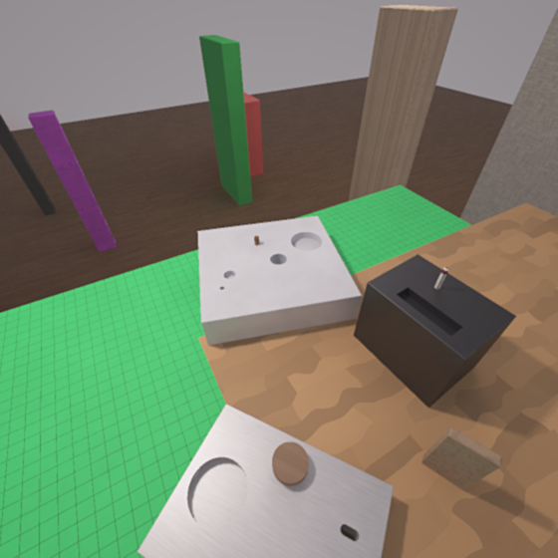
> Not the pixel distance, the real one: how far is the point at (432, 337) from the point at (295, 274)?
Approximately 148 millimeters.
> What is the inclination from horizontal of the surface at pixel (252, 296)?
Approximately 0 deg.
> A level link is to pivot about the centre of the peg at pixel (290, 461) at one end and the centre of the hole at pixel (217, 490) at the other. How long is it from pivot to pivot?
Approximately 51 millimeters.
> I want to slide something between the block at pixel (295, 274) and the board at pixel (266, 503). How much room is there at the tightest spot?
Approximately 72 millimeters.
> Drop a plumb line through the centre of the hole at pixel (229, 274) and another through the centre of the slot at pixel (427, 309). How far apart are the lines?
Approximately 188 millimeters.
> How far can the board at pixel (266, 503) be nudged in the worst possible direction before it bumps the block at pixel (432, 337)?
Approximately 78 millimeters.
